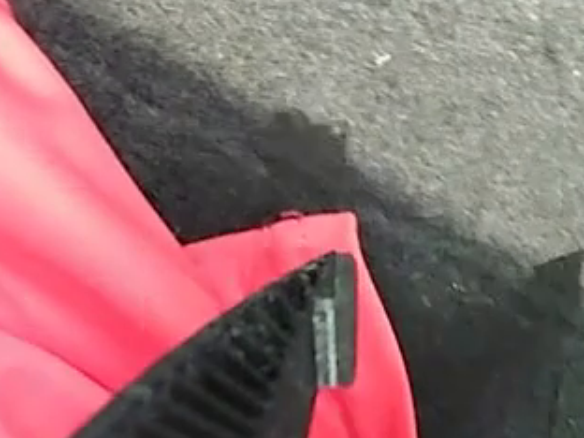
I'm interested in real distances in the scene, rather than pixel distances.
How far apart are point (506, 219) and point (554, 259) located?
1.4cm

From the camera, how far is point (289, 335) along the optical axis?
0.385 feet

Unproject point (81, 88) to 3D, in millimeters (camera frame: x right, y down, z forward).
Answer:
(-43, -27, 181)

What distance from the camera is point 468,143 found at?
0.173m

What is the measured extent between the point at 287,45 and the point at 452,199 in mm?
47

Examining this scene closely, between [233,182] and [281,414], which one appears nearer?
[281,414]

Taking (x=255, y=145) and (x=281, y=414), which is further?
(x=255, y=145)

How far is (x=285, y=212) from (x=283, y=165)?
0.034 ft

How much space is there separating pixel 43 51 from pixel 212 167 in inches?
1.62

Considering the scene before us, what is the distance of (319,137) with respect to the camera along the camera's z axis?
0.581ft

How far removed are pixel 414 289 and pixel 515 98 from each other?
0.048m

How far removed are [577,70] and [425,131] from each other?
33 millimetres

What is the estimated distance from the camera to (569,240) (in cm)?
17.7

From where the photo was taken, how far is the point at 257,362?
111 millimetres

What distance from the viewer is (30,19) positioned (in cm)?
17.7

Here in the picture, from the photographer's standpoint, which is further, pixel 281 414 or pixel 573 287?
pixel 573 287

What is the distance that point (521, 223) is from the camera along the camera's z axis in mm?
177

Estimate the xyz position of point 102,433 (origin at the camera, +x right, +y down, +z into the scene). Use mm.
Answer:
(-20, 23, 96)

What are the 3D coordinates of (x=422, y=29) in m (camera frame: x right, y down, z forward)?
(0.026, -0.038, 0.166)

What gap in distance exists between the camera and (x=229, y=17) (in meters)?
0.171

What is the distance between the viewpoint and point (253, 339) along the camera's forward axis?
113 mm
